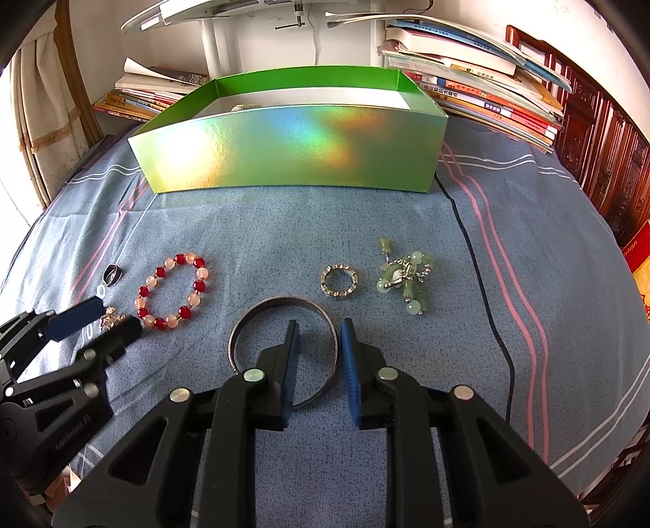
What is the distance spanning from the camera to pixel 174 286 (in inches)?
5.99

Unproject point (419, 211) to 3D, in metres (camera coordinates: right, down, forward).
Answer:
(0.077, -0.041, 0.184)

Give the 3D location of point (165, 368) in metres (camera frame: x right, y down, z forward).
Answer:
(-0.092, 0.062, 0.118)

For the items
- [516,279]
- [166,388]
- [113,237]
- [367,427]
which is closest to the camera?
[367,427]

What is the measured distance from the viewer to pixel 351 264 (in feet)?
0.516

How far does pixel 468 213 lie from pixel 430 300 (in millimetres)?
91

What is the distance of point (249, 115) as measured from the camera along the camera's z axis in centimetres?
15.2

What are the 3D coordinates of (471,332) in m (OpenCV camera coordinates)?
(0.088, 0.040, 0.124)

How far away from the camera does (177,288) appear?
151 mm

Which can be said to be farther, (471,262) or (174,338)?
(471,262)

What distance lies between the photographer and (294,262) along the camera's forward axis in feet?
0.526

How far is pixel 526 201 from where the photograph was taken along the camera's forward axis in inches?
7.40

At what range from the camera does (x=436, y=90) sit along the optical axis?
29.6 centimetres

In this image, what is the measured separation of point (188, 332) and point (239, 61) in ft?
2.011

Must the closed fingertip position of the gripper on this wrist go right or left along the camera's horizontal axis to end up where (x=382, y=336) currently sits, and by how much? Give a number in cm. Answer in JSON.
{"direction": "right", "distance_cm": 3.2}

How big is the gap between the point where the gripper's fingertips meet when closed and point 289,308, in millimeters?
26

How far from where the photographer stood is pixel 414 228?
6.85 inches

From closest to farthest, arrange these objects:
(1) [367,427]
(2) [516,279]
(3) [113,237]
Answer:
(1) [367,427] → (2) [516,279] → (3) [113,237]

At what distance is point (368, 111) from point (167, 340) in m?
0.197

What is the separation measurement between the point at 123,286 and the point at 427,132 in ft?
0.851

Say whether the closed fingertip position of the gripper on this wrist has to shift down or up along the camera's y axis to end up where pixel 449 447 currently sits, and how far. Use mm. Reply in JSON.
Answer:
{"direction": "down", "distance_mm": 17}

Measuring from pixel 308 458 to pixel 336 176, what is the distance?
7.58 inches

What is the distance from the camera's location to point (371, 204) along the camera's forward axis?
0.623 feet

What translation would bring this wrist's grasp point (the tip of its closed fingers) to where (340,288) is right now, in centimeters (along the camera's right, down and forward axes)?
(1.0, -2.2, 1.8)

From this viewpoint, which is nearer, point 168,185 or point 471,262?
point 471,262

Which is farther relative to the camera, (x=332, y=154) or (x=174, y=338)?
(x=332, y=154)
